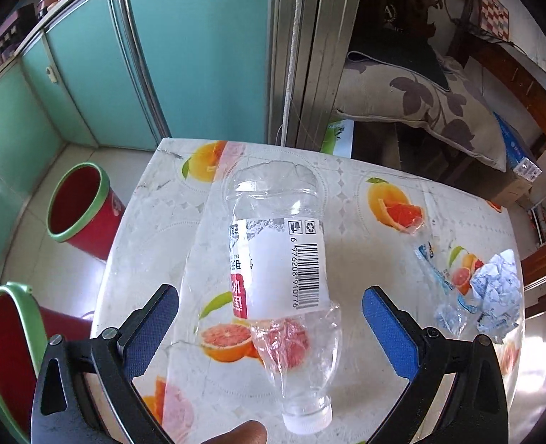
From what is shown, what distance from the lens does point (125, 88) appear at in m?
0.50

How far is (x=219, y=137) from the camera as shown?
643 mm

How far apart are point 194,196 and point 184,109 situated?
1.712 feet

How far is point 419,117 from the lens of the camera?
35.5 centimetres

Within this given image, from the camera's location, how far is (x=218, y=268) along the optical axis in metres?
0.17

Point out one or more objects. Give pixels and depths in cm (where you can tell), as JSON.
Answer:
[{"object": "crumpled foil", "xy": [497, 290]}, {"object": "table", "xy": [363, 361], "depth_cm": 13.6}, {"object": "clear wrapper", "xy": [433, 271]}, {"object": "bottle", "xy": [279, 272], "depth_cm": 11.2}]

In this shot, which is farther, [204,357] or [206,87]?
[206,87]

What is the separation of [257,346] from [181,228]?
11.4 cm

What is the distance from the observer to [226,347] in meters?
0.14

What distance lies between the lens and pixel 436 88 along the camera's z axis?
0.32 meters

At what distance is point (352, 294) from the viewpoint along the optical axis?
0.526 ft

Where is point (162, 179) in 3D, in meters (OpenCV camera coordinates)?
(-0.112, -0.043, 0.199)

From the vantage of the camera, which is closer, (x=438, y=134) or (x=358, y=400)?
(x=358, y=400)

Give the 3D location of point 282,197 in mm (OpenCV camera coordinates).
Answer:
(6, -14, 126)

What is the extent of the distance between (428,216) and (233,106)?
52.9 cm

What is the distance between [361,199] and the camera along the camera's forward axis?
200 mm

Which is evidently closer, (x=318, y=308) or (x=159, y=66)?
(x=318, y=308)

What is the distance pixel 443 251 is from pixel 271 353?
197 millimetres
